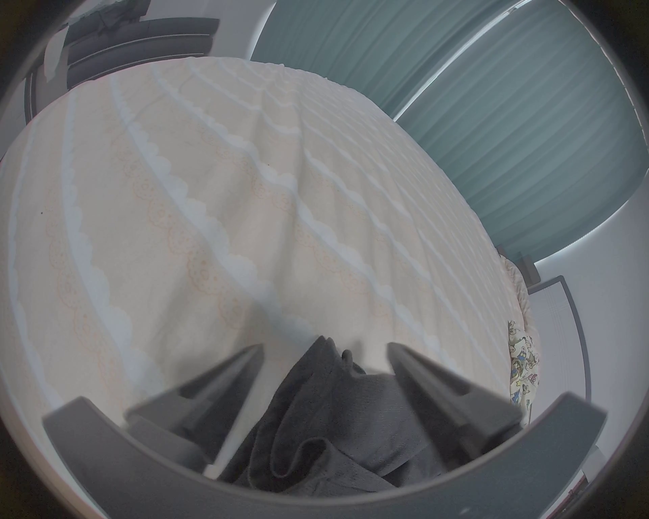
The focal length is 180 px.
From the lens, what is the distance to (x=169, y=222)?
8.8 cm

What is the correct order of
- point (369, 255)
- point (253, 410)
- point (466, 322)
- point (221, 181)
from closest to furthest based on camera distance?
1. point (253, 410)
2. point (221, 181)
3. point (369, 255)
4. point (466, 322)

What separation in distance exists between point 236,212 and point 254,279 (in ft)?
0.17

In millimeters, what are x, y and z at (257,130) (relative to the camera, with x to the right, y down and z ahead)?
(-75, -147, 163)

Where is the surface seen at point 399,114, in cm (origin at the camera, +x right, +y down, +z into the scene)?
(56.5, -108.5, 101.2)

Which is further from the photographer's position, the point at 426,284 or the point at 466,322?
the point at 466,322

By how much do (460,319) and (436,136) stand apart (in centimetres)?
141.0

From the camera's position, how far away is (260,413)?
0.07 m

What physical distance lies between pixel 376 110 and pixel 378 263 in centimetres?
94.9

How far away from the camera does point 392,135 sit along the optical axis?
529mm

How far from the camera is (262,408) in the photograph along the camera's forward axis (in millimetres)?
75

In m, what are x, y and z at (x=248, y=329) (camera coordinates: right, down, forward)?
(-0.042, 0.039, 0.090)

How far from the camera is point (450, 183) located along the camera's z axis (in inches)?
31.25

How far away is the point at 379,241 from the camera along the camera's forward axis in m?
0.18

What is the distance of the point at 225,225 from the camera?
106 millimetres

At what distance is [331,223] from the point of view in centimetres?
15.8

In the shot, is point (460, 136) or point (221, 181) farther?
point (460, 136)

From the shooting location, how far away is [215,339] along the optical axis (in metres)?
0.08

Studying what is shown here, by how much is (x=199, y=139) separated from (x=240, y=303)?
15.8 cm

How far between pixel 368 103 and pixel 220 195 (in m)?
0.98

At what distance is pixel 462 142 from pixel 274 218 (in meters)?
1.55

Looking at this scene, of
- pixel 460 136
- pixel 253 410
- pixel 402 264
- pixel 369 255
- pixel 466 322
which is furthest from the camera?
pixel 460 136

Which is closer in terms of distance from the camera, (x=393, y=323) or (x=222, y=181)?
(x=222, y=181)
